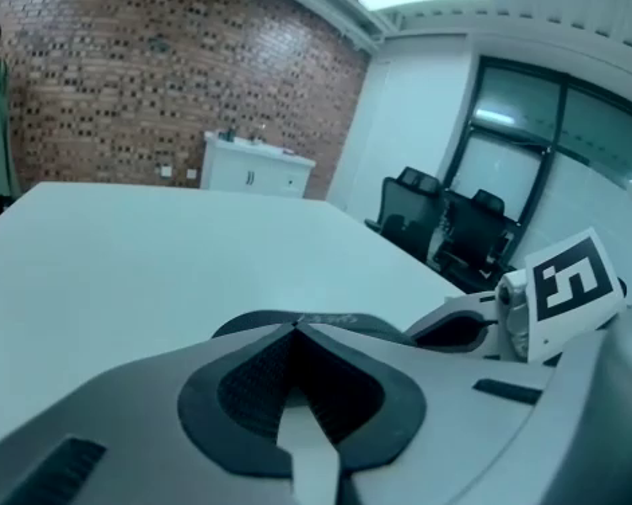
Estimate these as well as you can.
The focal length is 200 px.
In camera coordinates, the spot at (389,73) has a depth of 181.4 cm.
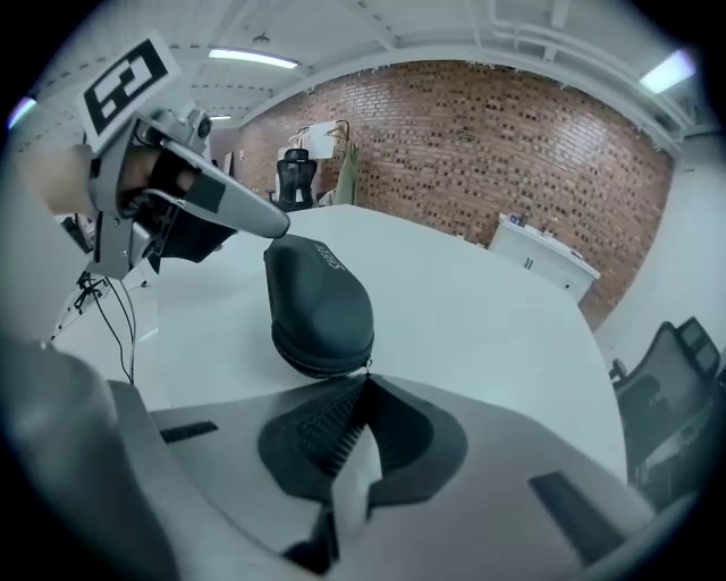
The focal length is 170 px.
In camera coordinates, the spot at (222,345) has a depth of 13.0 cm.
